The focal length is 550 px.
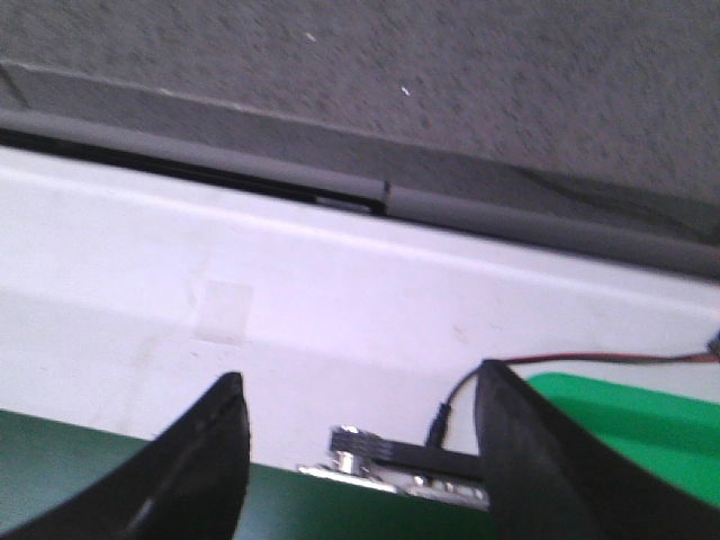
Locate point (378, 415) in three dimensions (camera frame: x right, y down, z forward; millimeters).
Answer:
(13, 92, 323)

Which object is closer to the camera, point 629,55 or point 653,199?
point 653,199

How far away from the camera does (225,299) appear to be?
356 millimetres

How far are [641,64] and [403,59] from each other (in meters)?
0.147

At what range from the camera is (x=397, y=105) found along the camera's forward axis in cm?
31.6

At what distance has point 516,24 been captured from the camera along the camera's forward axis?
351 millimetres

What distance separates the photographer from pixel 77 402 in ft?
1.043

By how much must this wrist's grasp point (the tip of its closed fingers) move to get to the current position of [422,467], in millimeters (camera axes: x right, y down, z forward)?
(28, 66, 143)

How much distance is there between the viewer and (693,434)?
0.312m

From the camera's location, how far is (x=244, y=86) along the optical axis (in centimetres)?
31.5

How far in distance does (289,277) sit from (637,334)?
0.227m

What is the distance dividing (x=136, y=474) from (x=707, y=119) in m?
0.359

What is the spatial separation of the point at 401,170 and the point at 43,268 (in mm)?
238

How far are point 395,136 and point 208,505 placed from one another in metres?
0.249

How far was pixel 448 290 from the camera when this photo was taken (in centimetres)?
36.7

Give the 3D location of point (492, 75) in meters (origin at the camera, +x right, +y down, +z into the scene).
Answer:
(0.081, -0.107, 0.331)

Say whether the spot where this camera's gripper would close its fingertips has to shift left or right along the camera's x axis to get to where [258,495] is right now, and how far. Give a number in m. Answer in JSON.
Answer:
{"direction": "left", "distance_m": 0.046}

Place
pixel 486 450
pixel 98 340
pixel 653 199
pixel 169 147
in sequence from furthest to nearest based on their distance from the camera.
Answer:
1. pixel 169 147
2. pixel 98 340
3. pixel 653 199
4. pixel 486 450

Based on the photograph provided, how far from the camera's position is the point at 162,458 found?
0.079 m

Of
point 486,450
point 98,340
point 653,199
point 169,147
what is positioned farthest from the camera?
point 169,147

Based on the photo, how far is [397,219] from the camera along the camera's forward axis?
1.293 ft

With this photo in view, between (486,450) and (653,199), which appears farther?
(653,199)

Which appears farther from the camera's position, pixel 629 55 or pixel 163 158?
pixel 163 158

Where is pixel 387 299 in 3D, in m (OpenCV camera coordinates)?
(0.020, 0.028, 0.362)

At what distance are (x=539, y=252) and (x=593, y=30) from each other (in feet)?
0.475

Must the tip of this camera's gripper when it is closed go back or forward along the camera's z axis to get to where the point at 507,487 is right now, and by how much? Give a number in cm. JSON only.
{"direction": "back", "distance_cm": 2.2}

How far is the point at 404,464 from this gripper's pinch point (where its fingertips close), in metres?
0.161
